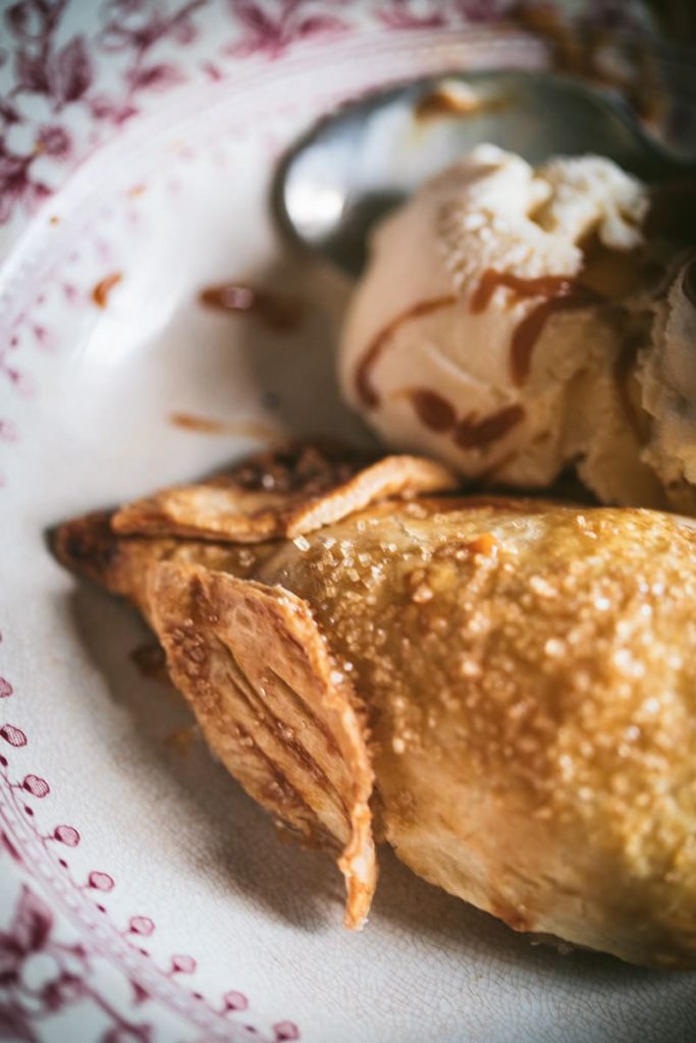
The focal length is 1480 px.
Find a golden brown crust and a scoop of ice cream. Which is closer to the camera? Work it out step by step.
Golden brown crust: at (271, 708), depth ≈ 20.1 cm
Scoop of ice cream: at (513, 327), depth ≈ 22.4 cm
Comparison: 20.1 < 22.4
Closer: golden brown crust
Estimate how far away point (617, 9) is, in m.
0.269
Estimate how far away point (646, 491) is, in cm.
22.6
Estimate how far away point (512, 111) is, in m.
0.266
